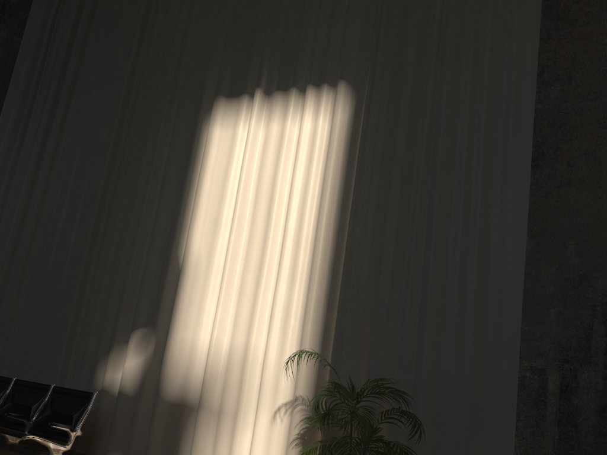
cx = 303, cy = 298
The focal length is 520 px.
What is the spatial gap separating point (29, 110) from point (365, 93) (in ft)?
17.6

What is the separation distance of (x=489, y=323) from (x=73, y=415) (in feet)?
13.0

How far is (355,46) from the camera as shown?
5.67 m

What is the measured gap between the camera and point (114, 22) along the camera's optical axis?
7.47 m

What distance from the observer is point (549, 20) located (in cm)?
498

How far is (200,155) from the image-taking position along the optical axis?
6278mm

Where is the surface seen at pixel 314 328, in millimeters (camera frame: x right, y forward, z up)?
(107, 5068, -298)

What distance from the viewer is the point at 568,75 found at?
479 centimetres

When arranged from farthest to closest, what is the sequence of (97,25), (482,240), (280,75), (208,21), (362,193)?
(97,25)
(208,21)
(280,75)
(362,193)
(482,240)

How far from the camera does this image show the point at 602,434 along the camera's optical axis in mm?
4040

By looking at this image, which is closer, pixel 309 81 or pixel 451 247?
pixel 451 247

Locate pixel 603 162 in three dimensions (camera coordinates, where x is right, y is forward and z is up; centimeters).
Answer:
(259, 449, 117)

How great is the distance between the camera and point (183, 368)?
561 cm

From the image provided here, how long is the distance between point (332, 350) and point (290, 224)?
1446 millimetres

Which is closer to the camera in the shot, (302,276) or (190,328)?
(302,276)

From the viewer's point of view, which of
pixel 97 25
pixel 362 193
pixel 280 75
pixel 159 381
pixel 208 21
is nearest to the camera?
pixel 362 193

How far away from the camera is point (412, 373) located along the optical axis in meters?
4.57

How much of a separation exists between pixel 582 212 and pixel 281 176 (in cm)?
294

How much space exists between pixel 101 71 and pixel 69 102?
0.66m

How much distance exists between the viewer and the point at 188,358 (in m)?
5.59

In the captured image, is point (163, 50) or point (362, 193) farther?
point (163, 50)

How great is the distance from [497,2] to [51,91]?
20.2 feet

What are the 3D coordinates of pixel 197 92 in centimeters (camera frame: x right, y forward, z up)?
(-132, 650, 256)
